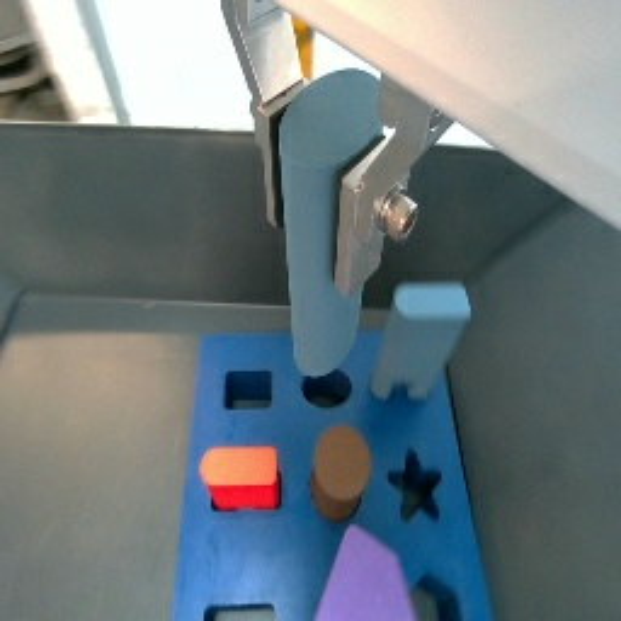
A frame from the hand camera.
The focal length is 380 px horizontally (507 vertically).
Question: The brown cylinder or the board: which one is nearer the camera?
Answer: the brown cylinder

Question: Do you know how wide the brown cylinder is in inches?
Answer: 1.5 inches

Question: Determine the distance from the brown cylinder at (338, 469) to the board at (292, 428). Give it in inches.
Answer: 2.9 inches

